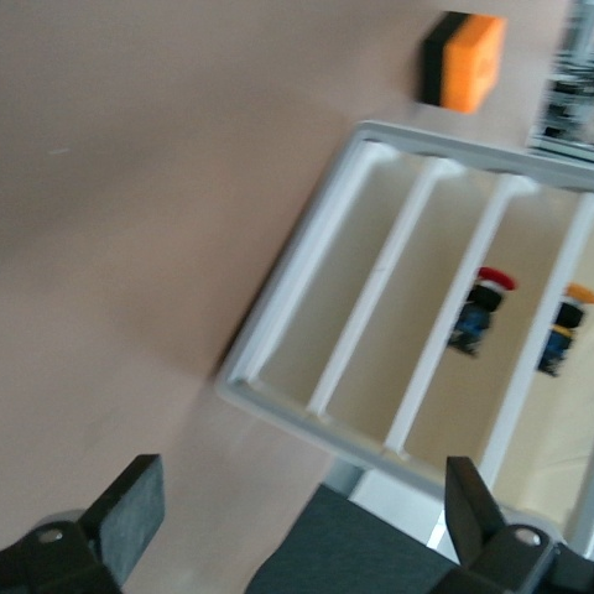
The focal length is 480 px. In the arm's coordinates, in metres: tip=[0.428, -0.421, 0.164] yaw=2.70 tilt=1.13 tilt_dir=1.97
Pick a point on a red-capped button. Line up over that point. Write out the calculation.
Red-capped button: at (484, 311)
Spot straight below the gripper: (13, 308)
Error right in the picture ≈ 0.261 m
Error up in the picture ≈ -0.128 m
Picture right, in the arm's axes = (cos(yaw), sin(yaw)) = (cos(2.70), sin(2.70)) = (-0.904, 0.427)
Picture up, in the arm's axes = (-sin(yaw), cos(yaw)) = (-0.427, -0.904)
Move = error right * picture right + error up * picture up = 0.261 * (-0.904, 0.427) + (-0.128) * (-0.427, -0.904) = (-0.181, 0.227) m
Goal = tip + move = (0.428, -0.421) + (-0.181, 0.227) = (0.247, -0.194) m
Distance to move = sqrt((-0.181)^2 + 0.227^2) = 0.290 m
Already lined up (within 0.02 m)? 0.290 >= 0.02, so no
